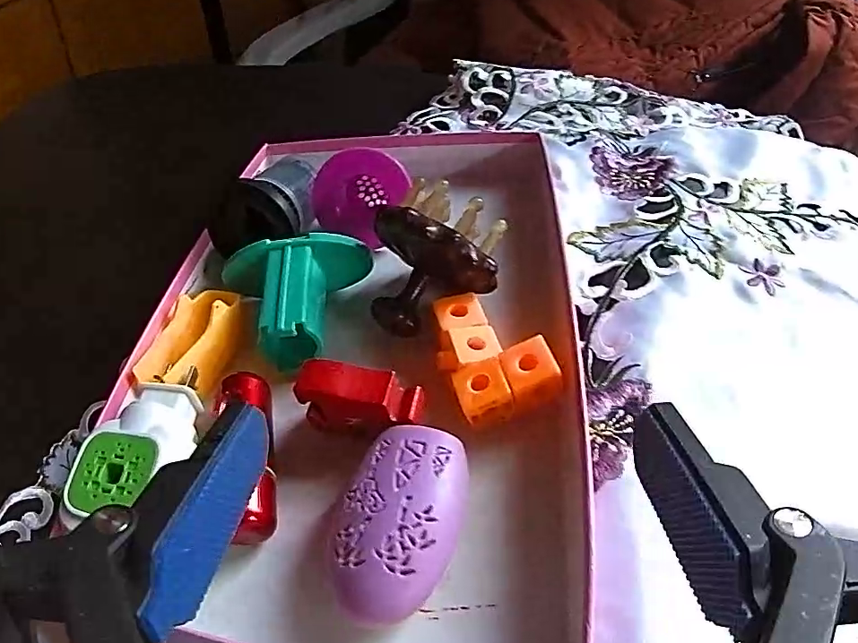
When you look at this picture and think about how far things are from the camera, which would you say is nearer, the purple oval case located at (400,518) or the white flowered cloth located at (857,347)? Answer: The purple oval case
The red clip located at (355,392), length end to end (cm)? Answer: 4.9 centimetres
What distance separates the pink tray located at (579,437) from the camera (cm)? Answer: 18.3 centimetres
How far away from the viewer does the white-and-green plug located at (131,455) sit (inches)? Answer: 6.4 inches
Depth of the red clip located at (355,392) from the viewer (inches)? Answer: 7.7 inches
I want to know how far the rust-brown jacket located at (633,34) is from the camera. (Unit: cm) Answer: 67.9 centimetres
